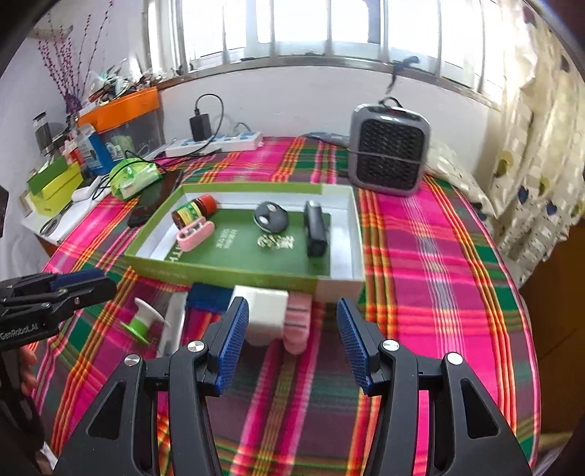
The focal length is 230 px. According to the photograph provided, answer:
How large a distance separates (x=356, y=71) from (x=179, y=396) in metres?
0.60

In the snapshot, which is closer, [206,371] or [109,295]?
[206,371]

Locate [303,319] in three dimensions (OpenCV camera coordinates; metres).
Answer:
(0.009, 0.052, 0.154)

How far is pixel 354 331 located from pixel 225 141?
0.49 metres

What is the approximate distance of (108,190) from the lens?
395 mm

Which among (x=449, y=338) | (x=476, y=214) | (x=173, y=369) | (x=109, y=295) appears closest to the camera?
(x=173, y=369)

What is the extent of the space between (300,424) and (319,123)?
0.58 meters

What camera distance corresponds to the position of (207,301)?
0.18 m

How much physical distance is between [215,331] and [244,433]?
3.81 inches

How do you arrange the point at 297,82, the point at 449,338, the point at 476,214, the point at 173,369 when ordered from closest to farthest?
the point at 173,369, the point at 449,338, the point at 476,214, the point at 297,82

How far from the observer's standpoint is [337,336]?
0.549 ft

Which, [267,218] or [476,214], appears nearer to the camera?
[267,218]

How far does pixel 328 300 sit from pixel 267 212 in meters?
0.12

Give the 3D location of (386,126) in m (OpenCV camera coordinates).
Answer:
(0.125, -0.157, 0.248)

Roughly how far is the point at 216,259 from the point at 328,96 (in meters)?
0.47

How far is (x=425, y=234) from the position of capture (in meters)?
0.25

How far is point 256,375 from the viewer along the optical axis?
0.15 meters

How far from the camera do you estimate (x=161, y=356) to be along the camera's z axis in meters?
0.14

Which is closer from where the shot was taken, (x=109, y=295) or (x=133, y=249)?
(x=109, y=295)

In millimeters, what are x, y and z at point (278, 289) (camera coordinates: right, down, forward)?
(-10, 36, 183)

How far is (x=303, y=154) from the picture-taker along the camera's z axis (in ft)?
1.44

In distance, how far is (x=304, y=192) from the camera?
0.913 feet

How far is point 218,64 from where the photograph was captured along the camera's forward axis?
0.50 m
